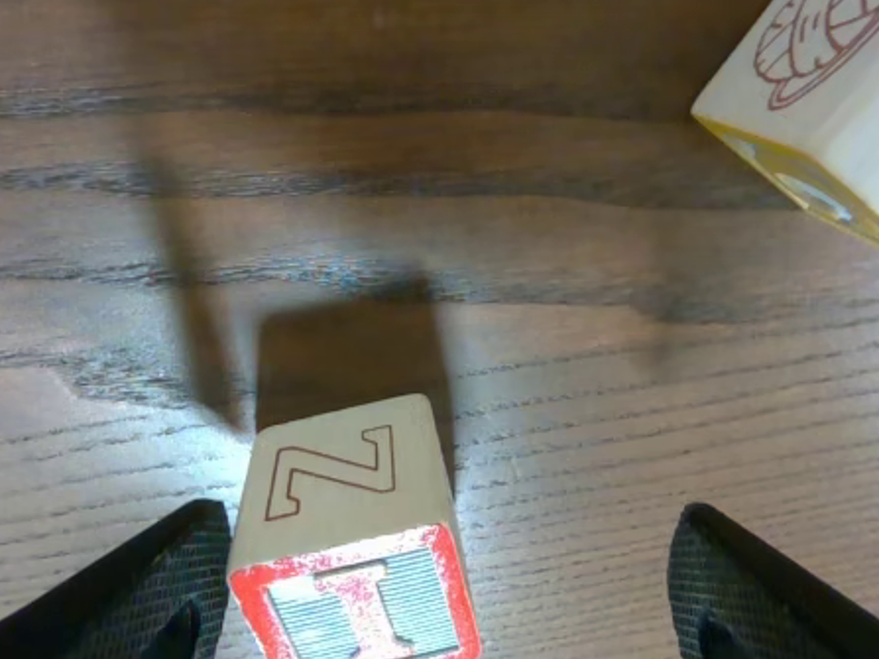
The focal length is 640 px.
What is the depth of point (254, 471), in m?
0.096
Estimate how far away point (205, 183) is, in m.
0.089
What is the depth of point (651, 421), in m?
0.118
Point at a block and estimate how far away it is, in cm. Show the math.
Position in the image: (351, 593)
Edge pixels: (231, 568), (455, 525)
Size in pixels = sqrt((455 - 231)^2 + (568 - 525)^2) = 228 px
True size: about 3.0 cm
Distance from the camera = focal length * true size / size in pixels = 640 * 3.0 / 228 = 8.4 cm
